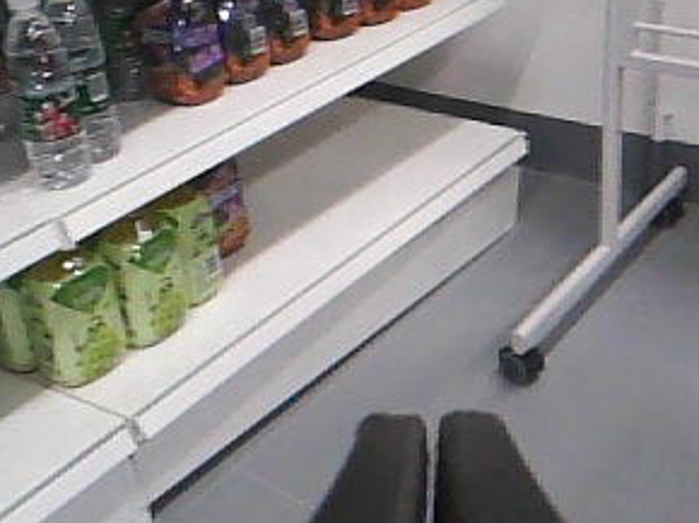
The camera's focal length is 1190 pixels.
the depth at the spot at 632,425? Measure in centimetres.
approximately 157 cm
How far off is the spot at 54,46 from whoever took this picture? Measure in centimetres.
approximately 127 cm
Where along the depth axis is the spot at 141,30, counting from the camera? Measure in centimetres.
approximately 149 cm
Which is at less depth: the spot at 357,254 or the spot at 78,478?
the spot at 78,478
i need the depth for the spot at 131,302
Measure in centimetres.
approximately 146 cm
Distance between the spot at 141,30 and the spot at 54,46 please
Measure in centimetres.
approximately 24 cm
